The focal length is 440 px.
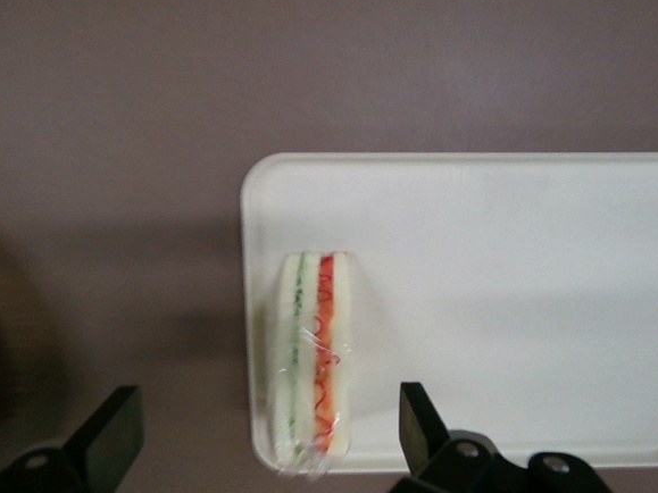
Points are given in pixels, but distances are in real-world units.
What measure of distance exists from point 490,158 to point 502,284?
0.330 feet

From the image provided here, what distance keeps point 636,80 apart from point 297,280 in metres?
0.291

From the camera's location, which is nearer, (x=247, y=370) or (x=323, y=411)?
(x=323, y=411)

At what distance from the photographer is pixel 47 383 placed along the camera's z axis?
0.367 meters

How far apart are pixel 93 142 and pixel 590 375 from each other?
1.445 ft

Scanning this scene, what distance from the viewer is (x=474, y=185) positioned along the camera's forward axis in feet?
1.100

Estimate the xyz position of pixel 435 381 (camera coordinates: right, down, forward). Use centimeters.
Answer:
(8.9, 11.3, 36.9)

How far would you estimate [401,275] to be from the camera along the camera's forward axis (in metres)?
0.349

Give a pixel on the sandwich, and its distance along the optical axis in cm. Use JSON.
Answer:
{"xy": [311, 357], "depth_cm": 30.1}

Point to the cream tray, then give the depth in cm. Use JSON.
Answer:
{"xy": [507, 285], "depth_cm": 35.2}

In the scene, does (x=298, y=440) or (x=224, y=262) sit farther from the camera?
(x=224, y=262)

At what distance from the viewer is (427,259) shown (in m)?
0.347

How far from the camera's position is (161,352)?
0.364 meters

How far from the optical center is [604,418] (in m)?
0.378

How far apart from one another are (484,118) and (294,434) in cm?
26.2

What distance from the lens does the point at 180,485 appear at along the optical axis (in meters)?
0.391

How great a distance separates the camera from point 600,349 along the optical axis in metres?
0.365

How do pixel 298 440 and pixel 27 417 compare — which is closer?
pixel 298 440

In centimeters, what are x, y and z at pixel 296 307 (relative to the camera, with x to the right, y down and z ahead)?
(-2.4, 4.4, 32.1)
